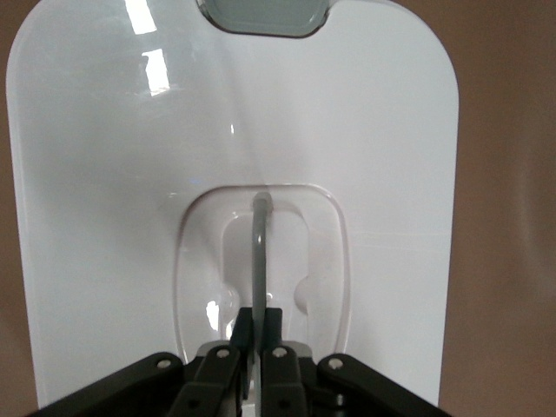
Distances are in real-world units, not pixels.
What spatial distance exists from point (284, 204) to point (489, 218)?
1.304ft

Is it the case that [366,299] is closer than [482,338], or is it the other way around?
[366,299]

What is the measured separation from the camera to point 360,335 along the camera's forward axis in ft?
0.70

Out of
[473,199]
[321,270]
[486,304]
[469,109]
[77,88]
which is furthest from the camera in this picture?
[486,304]

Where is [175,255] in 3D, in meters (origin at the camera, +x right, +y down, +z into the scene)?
(-0.062, 0.026, 0.198)

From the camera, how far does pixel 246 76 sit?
7.25 inches

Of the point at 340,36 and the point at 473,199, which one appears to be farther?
the point at 473,199

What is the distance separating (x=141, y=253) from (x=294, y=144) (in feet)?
0.36

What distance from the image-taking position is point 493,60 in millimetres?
413

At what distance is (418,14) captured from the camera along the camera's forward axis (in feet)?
1.29

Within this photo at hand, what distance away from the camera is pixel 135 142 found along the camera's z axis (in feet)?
0.60

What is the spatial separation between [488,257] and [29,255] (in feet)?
1.77

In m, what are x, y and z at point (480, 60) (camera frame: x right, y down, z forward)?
(0.247, -0.188, 0.412)

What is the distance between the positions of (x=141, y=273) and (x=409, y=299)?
16.6cm

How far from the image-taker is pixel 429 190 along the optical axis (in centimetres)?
20.3

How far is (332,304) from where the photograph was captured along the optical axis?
0.21 m

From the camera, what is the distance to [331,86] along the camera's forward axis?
0.19m
